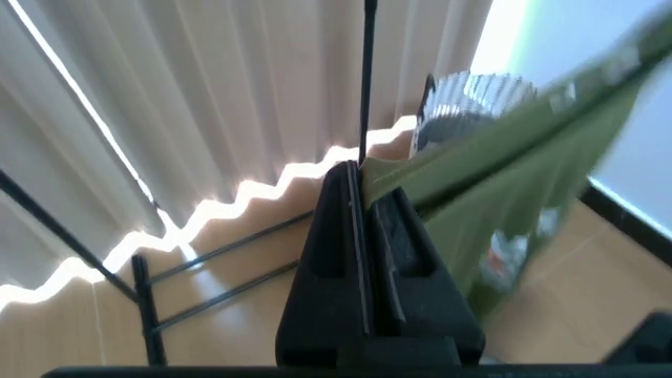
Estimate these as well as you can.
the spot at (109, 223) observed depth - 43 in
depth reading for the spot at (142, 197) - 42 in
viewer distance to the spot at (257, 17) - 34 in
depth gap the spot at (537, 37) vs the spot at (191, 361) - 11 in
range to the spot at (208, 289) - 44 in
